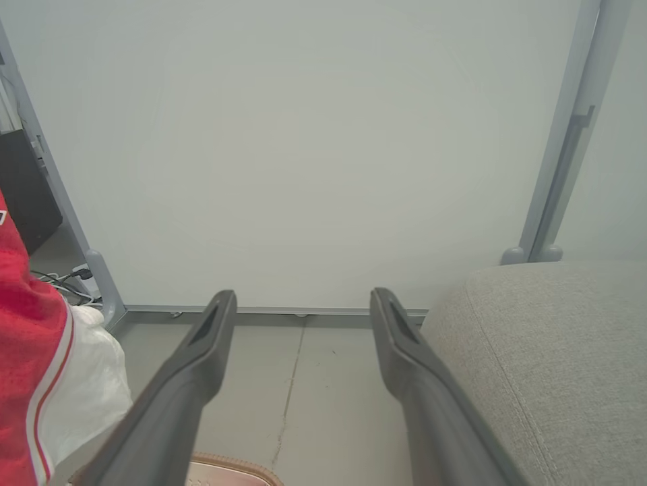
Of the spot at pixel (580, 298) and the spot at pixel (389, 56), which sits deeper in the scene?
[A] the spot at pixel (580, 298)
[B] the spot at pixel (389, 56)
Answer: [B] the spot at pixel (389, 56)
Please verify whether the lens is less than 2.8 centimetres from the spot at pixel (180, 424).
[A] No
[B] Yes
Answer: [A] No
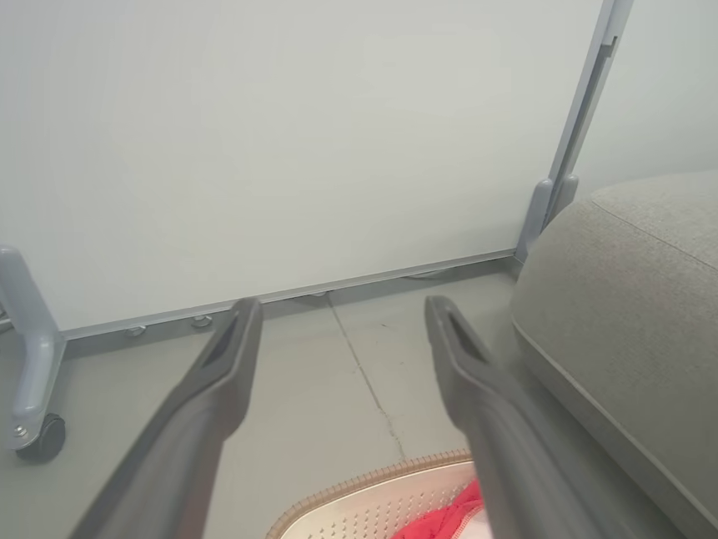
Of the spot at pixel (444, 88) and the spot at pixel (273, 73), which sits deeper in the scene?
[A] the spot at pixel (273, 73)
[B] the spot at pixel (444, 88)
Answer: [B] the spot at pixel (444, 88)
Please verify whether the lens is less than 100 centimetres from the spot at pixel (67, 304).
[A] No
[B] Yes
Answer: [B] Yes
